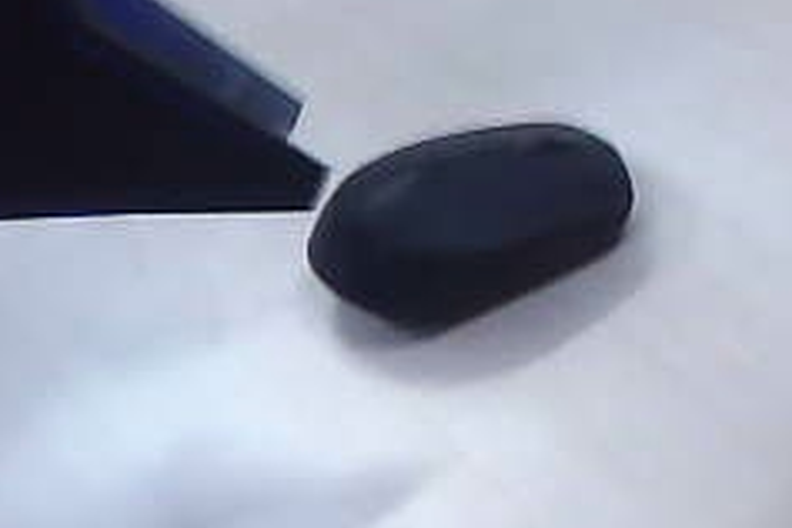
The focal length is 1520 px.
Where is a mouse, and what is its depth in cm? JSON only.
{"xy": [452, 225], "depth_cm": 42.8}
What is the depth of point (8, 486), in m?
0.428
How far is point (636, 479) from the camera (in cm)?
39.3
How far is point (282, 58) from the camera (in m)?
0.558
